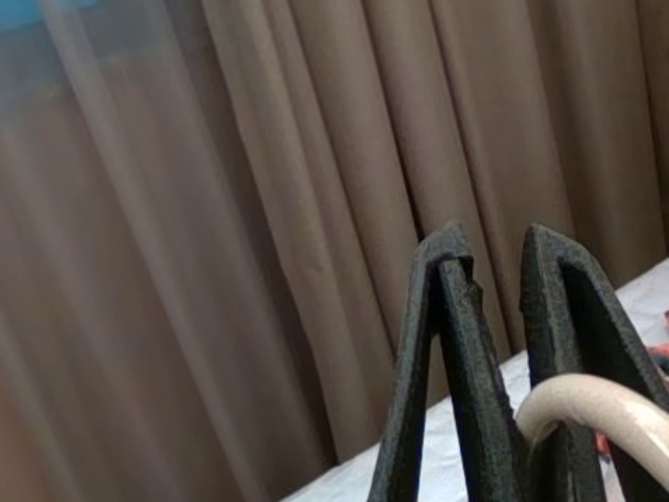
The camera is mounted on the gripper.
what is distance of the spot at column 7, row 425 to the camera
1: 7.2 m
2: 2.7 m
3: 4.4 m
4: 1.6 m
4
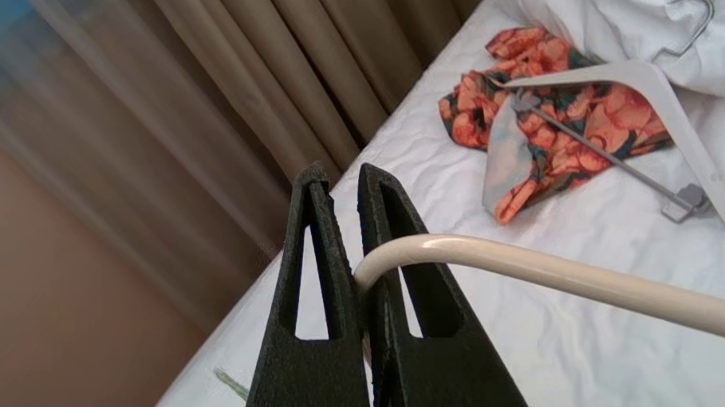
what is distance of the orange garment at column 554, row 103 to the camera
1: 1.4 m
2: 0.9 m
2
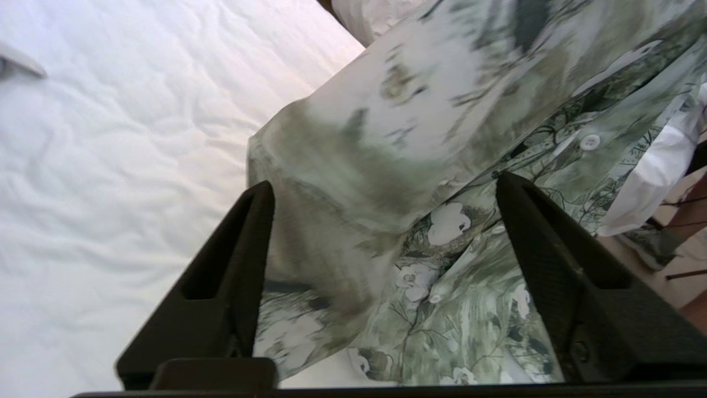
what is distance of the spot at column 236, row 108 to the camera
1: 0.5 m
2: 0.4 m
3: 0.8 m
1
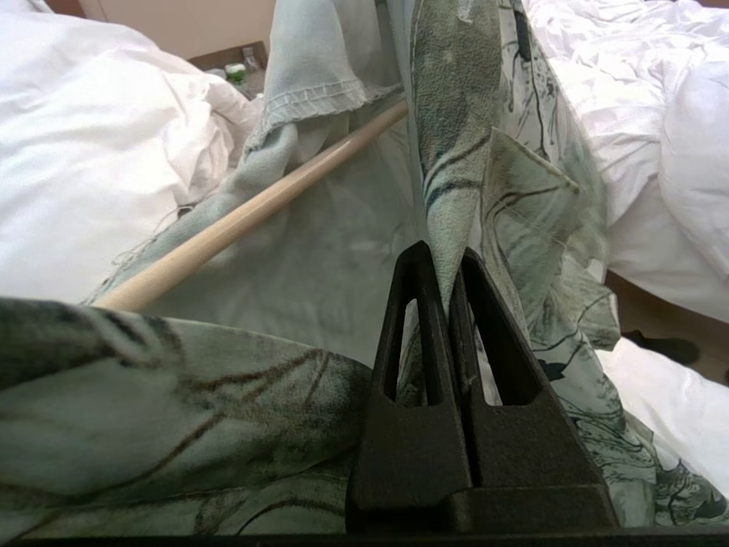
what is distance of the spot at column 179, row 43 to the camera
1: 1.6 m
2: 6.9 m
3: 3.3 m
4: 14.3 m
1
